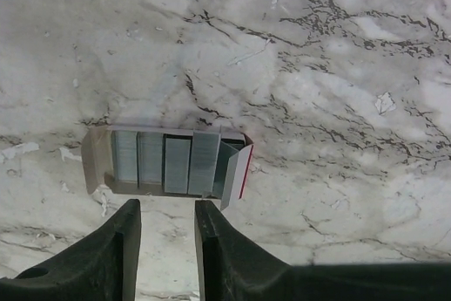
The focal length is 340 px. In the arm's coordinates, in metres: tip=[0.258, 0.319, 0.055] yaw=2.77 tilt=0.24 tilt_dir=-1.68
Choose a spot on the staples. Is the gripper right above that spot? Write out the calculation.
Staples: pixel (164, 164)
Going straight down, the gripper lands at: (172, 164)
Gap right in the picture ≈ -0.004 m
Gap up in the picture ≈ -0.001 m
Picture right, in the arm's axes = (cos(yaw), sin(yaw)) = (cos(2.77), sin(2.77)) = (-0.932, 0.363)
Picture up, in the arm's axes = (-sin(yaw), cos(yaw)) = (-0.363, -0.932)
Move = gap right · picture right + gap up · picture up = -0.004 · (-0.932, 0.363) + (-0.001) · (-0.363, -0.932) = (0.004, -0.001) m
Target = tip + move = (0.258, 0.319) + (0.004, -0.001) = (0.262, 0.318) m
Length of the move = √(0.004² + (-0.001)²) = 0.004 m
Lined up (within 0.02 m)? 0.004 < 0.02, so yes
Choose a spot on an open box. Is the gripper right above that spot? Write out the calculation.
Open box: pixel (90, 161)
Going straight down, the gripper lands at: (172, 164)
Gap right in the picture ≈ -0.042 m
Gap up in the picture ≈ -0.001 m
Picture right, in the arm's axes = (cos(yaw), sin(yaw)) = (cos(2.77), sin(2.77)) = (-0.932, 0.363)
Picture up, in the arm's axes = (-sin(yaw), cos(yaw)) = (-0.363, -0.932)
Move = gap right · picture right + gap up · picture up = -0.042 · (-0.932, 0.363) + (-0.001) · (-0.363, -0.932) = (0.040, -0.014) m
Target = tip + move = (0.258, 0.319) + (0.040, -0.014) = (0.298, 0.305) m
Length of the move = √(0.040² + (-0.014)²) = 0.042 m
Lined up (within 0.02 m)? 0.042 ≥ 0.02, so no
